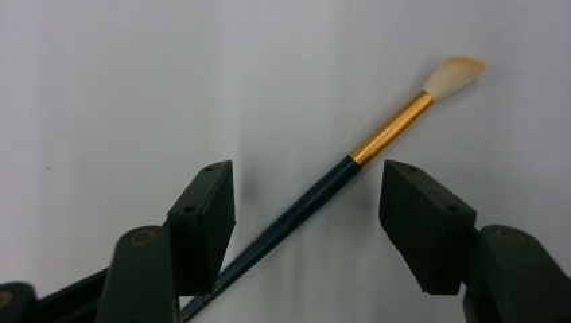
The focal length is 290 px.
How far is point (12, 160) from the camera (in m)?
0.132
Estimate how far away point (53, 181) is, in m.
0.131
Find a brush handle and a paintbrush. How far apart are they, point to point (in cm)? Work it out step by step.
Brush handle: at (345, 170), depth ≈ 11.1 cm
Paintbrush: at (461, 69), depth ≈ 10.5 cm
Offset across the image ≈ 5.5 cm
Depth offset = 11.1 - 10.5 = 0.6 cm
Distance = √(offset across the image² + depth offset²) = √(5.5² + 0.6²) = 5.5 cm
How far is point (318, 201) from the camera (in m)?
0.113
